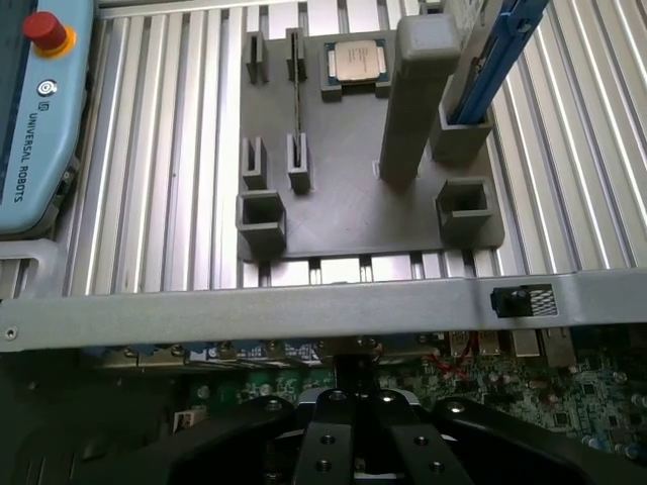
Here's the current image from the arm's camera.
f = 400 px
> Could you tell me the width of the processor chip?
My estimate is 3.9 centimetres.
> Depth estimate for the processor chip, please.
The camera is 34.6 centimetres from the processor chip.
